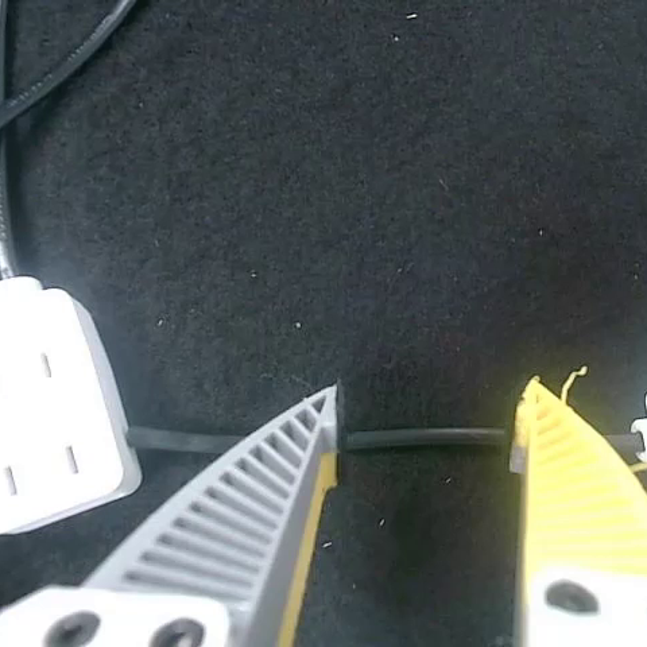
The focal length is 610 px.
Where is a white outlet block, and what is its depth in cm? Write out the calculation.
Location: (59, 457)
Endpoints: (64, 291), (64, 516)
Size in the image = 516 - 291 = 225 px
Physical size ≈ 5.3 cm
Depth = focal length · physical size / size in the image = 610 · 5.3 / 225 = 14.4 cm
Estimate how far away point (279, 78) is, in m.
0.199
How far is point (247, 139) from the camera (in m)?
0.190
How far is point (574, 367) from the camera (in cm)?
18.3
